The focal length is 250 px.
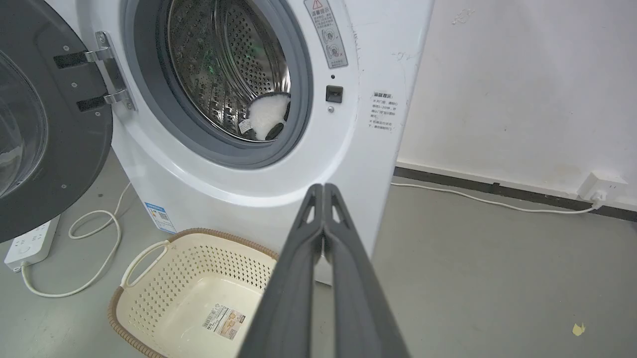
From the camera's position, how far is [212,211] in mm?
555

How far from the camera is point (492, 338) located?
1.685ft

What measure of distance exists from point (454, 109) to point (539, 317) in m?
0.602

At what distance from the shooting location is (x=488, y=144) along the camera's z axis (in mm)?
793

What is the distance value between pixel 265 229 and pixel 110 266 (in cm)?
48.7

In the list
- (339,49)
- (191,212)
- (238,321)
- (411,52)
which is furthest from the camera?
(191,212)

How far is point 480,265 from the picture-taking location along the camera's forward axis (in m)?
0.658

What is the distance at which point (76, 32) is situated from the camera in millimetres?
385

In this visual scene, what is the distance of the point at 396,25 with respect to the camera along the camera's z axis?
0.248 metres

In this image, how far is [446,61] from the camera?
2.346 feet

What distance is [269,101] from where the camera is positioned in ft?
1.759

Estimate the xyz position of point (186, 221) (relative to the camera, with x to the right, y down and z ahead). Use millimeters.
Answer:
(-339, 115, 625)

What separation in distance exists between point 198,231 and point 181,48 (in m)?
0.399

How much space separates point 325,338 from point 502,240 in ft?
1.966

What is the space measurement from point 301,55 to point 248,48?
466mm

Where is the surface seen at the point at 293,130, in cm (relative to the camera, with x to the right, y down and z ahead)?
(-3.8, -7.2, 38.2)

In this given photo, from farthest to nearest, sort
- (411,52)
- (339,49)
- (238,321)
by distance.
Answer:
(238,321) > (339,49) > (411,52)

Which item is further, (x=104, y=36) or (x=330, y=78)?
(x=104, y=36)

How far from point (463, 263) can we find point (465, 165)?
366 mm

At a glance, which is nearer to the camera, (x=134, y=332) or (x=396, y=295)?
(x=134, y=332)

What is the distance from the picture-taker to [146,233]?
2.413 feet

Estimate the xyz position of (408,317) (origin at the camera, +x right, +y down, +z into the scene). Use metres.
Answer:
(0.210, 0.326, 0.554)

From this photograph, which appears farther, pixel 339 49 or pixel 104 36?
pixel 104 36
